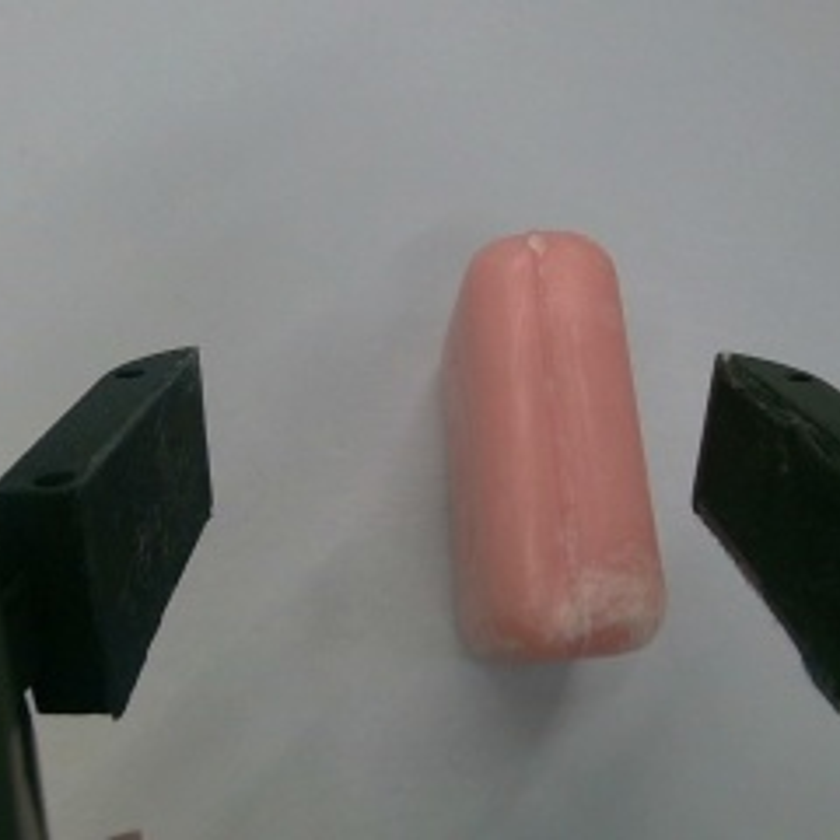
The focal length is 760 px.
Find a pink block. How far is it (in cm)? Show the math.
Position in the image: (551, 474)
Opposite edges: (538, 232), (562, 658)
Apparent size = sqrt((562 - 538)^2 + (658 - 232)^2) = 427 px
Real size: about 7.7 cm
Depth = focal length * real size / apparent size = 760 * 7.7 / 427 = 13.7 cm
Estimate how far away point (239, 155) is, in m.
0.210
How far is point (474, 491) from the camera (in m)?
0.138
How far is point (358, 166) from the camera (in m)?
0.210
